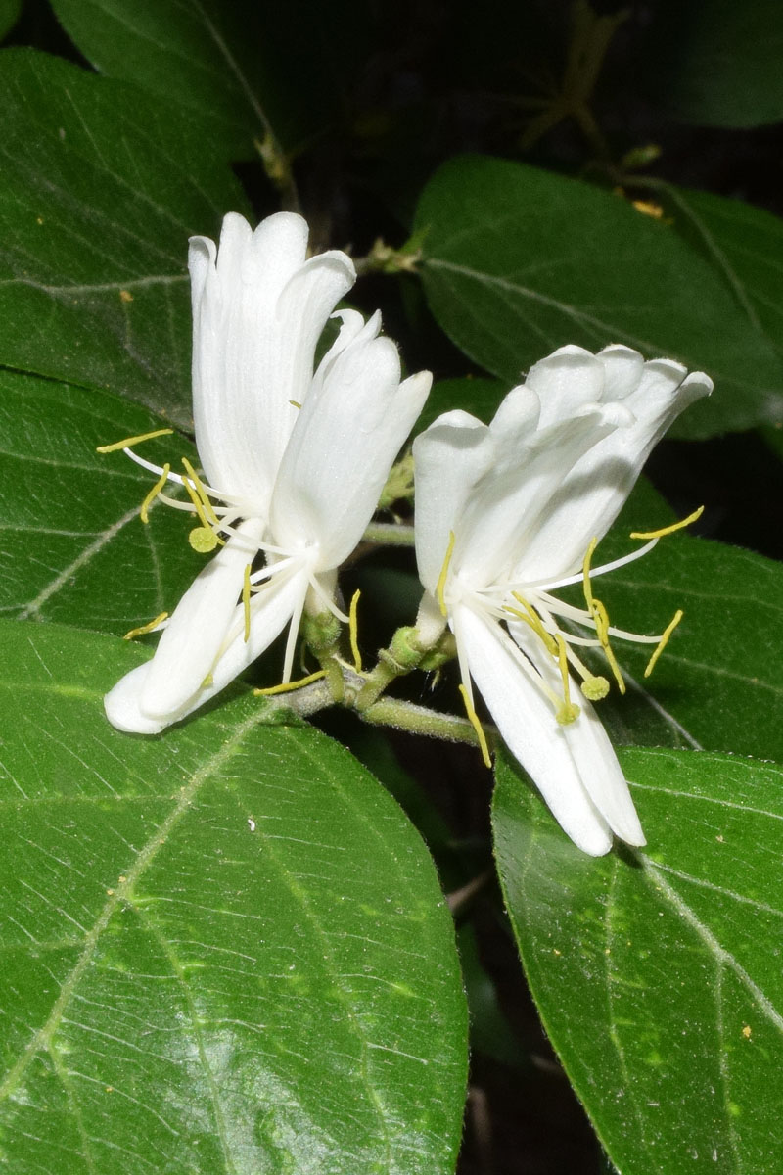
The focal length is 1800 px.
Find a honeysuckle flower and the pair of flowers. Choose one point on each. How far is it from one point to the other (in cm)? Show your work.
Honeysuckle flower: pixel (270, 459), depth ≈ 7.5 cm
Pair of flowers: pixel (463, 509), depth ≈ 7.1 cm
Difference across the image ≈ 0.8 cm
Depth difference = 7.5 − 7.1 = 0.4 cm
Straight-line distance = √(difference across the image² + depth difference²) = √(0.8² + 0.4²) = 0.9 cm
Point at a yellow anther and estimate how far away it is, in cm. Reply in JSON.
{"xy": [605, 640], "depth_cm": 7.2}
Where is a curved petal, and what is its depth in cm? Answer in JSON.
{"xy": [254, 345], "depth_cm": 7.4}
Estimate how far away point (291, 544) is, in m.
0.07
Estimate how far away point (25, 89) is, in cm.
9.5
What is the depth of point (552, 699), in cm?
7.3
